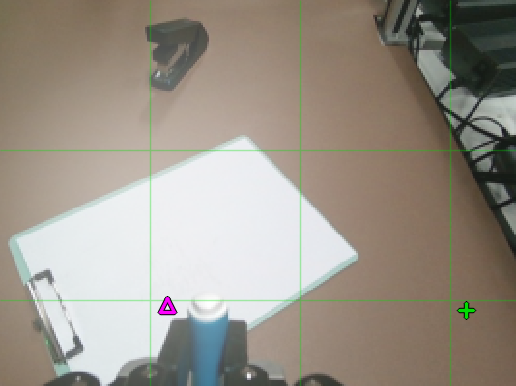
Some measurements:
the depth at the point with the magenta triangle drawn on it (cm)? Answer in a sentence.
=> Along the camera's viewing axis, the point with the magenta triangle drawn on it is 37.3 cm out.
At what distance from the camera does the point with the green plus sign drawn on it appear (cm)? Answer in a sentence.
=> The camera is separated from the point with the green plus sign drawn on it by 40.0 cm.
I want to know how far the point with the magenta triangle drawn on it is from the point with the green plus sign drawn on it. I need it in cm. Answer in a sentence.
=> Between the point with the magenta triangle drawn on it and the point with the green plus sign drawn on it, the distance is 29.8 cm.
